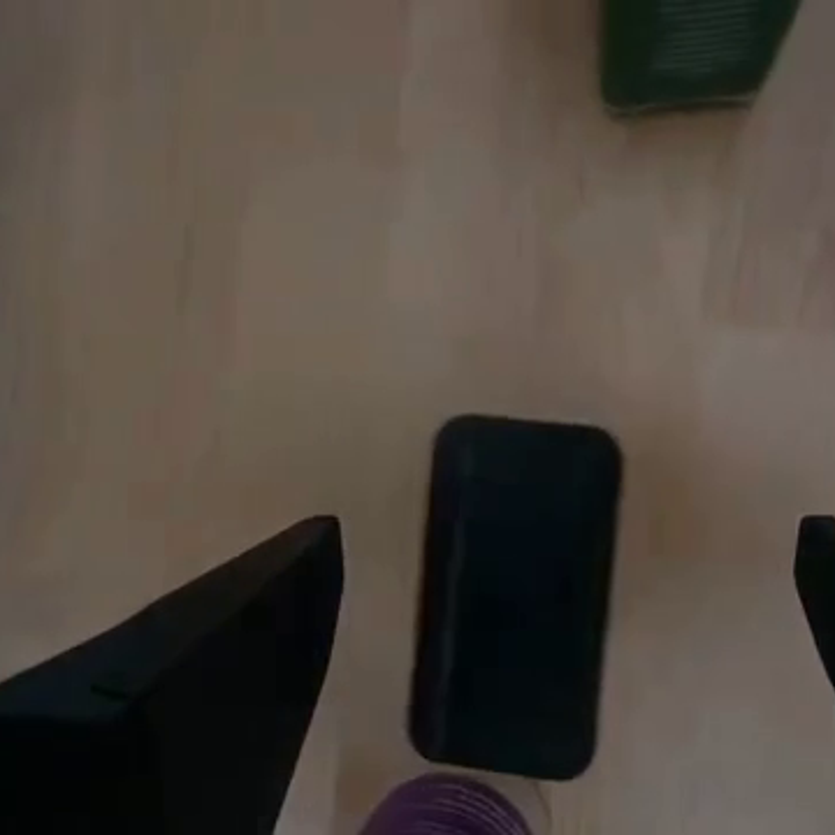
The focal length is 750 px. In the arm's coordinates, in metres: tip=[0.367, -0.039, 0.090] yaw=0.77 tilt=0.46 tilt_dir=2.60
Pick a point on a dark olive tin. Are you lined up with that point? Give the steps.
Dark olive tin: at (516, 590)
Spot straight below the gripper: (586, 528)
Error right in the picture ~ -0.018 m
Error up in the picture ~ -0.016 m
Picture right, in the arm's axes = (cos(yaw), sin(yaw)) = (cos(0.77), sin(0.77)) = (0.718, 0.696)
Picture up, in the arm's axes = (-sin(yaw), cos(yaw)) = (-0.696, 0.718)
Move = error right * picture right + error up * picture up = -0.018 * (0.718, 0.696) + (-0.016) * (-0.696, 0.718) = (-0.002, -0.024) m
New position = tip + move = (0.367, -0.039) + (-0.002, -0.024) = (0.365, -0.063) m
Distance to move = sqrt((-0.002)**2 + (-0.024)**2) = 0.024 m
Lined up (within 0.02 m)? 0.024 >= 0.02, so no
